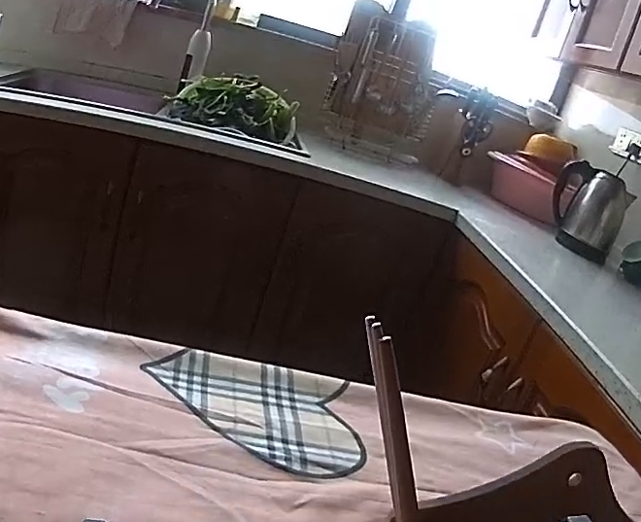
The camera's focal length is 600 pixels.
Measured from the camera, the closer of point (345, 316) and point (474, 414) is point (474, 414).
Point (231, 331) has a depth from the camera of 1.39 m.
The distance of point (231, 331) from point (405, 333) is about 0.41 m.
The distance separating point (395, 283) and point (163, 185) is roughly 0.56 m.
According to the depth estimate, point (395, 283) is 1.38 m from the camera.
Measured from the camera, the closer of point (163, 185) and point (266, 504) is point (266, 504).
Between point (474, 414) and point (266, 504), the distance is 0.29 m.
